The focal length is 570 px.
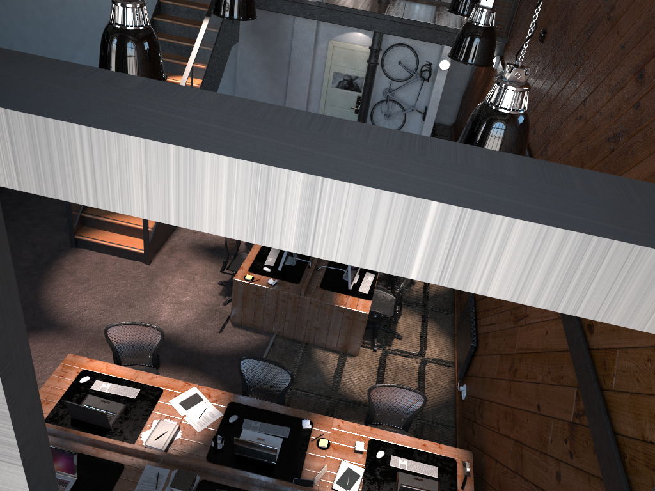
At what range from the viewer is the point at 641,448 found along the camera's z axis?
2786mm

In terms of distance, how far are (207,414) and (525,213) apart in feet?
17.8

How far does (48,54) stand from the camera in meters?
13.0

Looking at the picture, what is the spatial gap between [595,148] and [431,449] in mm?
3086

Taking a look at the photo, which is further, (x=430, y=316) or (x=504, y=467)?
(x=430, y=316)

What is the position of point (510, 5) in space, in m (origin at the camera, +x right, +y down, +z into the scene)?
(2.93, -3.85, 9.10)

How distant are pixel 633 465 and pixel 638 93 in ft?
7.75

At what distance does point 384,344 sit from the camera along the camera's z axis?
7594 mm

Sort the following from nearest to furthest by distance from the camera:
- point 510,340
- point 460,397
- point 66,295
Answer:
point 510,340
point 460,397
point 66,295

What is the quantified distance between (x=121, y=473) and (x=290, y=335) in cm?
301

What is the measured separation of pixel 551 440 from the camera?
3899mm

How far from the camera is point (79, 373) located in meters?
5.54

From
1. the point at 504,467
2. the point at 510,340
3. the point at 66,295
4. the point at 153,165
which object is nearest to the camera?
the point at 153,165

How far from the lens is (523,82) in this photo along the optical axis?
127 inches

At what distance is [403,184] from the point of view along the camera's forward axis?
0.35 meters

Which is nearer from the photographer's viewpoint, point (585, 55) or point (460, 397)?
point (585, 55)

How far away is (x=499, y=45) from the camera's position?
9.54 meters

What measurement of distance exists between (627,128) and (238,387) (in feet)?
15.8

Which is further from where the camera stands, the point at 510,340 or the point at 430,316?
the point at 430,316

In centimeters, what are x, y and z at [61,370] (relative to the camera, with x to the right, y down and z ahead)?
(-259, 122, 554)

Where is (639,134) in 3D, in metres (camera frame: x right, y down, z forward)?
(1.98, -0.70, 3.60)

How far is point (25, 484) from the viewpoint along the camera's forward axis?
25.9 inches

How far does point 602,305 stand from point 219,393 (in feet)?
18.2
